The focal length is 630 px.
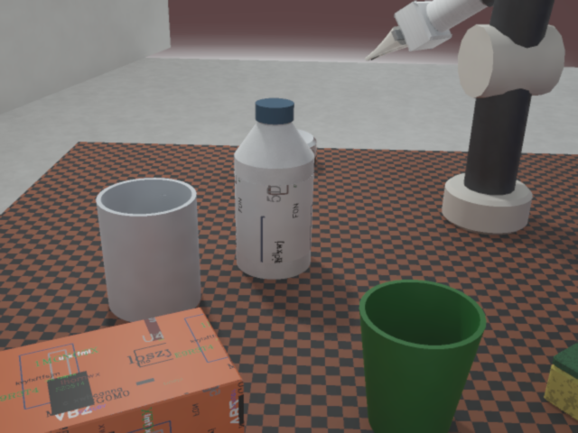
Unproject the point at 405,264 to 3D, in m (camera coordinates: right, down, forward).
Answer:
(0.099, 0.041, 0.537)

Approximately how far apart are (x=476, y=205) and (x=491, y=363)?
0.658 feet

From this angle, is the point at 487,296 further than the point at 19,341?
Yes

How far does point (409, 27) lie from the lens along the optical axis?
818mm

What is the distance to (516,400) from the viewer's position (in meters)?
0.39

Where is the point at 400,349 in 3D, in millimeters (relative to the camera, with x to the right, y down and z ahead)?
(55, 66, 311)

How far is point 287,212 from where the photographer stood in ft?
1.60

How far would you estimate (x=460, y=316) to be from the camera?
0.35 meters

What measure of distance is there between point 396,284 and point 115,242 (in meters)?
0.19

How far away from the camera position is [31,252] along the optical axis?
54.6 centimetres

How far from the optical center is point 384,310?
36.3 centimetres

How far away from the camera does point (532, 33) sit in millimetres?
524

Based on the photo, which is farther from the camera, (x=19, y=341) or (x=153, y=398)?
(x=19, y=341)

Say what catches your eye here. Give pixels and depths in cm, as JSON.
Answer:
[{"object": "bottle", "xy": [274, 195], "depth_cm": 48.0}, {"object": "cup", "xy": [414, 371], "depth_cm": 31.5}, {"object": "mug", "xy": [150, 247], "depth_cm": 42.6}]

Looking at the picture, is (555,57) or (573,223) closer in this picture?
(555,57)

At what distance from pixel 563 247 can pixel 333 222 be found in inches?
8.30

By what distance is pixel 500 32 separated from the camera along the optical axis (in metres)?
0.53

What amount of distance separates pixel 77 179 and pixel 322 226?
0.954ft
